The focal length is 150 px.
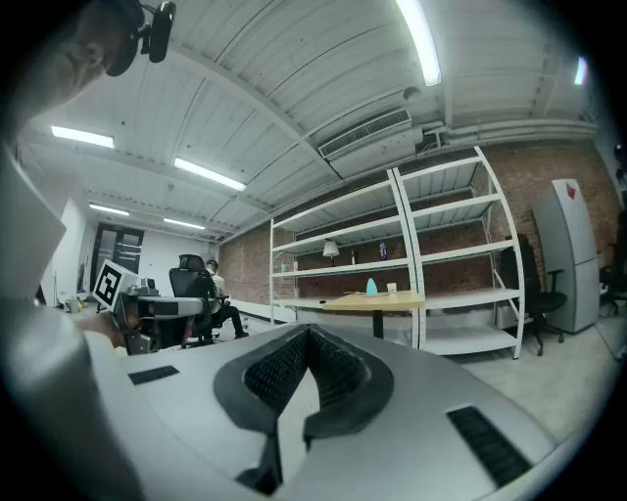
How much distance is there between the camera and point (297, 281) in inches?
111.13

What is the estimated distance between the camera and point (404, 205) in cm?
126.3

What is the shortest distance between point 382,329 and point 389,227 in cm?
111.5

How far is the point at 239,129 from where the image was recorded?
5.096 ft

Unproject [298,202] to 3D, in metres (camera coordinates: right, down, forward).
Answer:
(-0.253, -1.062, 3.030)

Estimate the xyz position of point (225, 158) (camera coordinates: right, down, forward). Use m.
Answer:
(-1.385, -1.550, 1.996)

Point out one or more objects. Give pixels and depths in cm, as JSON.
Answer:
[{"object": "cup", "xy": [392, 288], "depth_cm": 99.1}, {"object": "table", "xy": [379, 304], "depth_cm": 73.4}, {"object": "container", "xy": [371, 286], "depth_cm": 103.3}]

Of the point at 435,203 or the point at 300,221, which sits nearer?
the point at 435,203

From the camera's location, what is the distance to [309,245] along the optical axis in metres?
2.140

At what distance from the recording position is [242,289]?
4.105 metres

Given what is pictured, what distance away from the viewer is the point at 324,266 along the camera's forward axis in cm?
248.6

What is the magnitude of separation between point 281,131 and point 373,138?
1244 millimetres

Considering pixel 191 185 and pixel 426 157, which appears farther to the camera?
pixel 191 185

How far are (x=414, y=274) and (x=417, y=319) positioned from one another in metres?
0.396

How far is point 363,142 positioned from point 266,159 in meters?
1.543

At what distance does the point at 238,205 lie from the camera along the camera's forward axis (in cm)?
357.8

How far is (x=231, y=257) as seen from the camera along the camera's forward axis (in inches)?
189.52

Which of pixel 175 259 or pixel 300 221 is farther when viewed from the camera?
pixel 175 259
